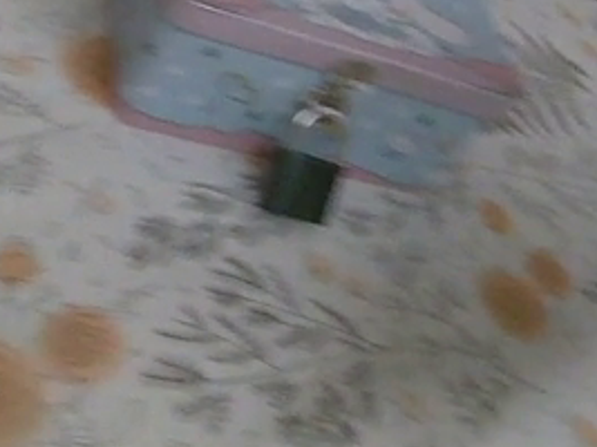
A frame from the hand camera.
The tin @ (x=314, y=12) sits 14.2 inches from the camera.
The vector from the padlock @ (x=298, y=179) to the tin @ (x=314, y=12) has a length of 2.8 inches.
Measured from the camera, the farther of the spot at (x=546, y=309) and the padlock @ (x=298, y=179) is the spot at (x=546, y=309).
In camera coordinates, the spot at (x=43, y=99) has a depth of 14.1 inches.
The distance between the lens and the spot at (x=267, y=200) is 14.9 inches.
The range from the camera to the spot at (x=428, y=347) is 15.2 inches.
The distance of the spot at (x=43, y=99) from the spot at (x=546, y=309) is about 10.3 inches.
Judging by eye, the spot at (x=242, y=253) is 14.4 inches from the camera.
